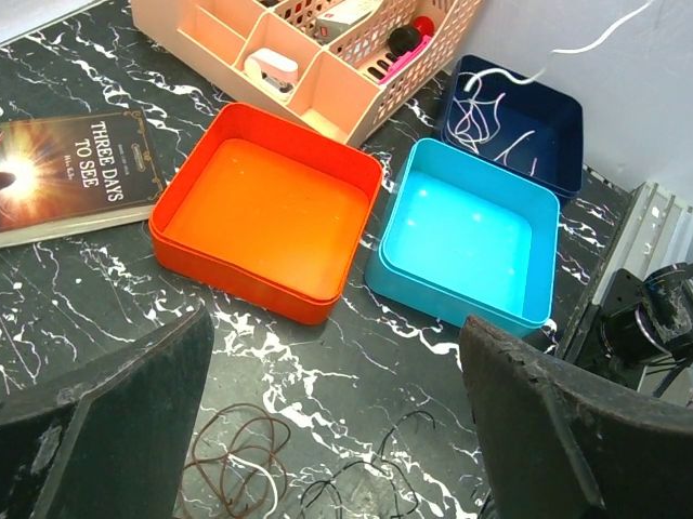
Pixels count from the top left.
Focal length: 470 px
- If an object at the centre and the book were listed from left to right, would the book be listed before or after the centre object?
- Before
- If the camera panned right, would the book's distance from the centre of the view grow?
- Yes
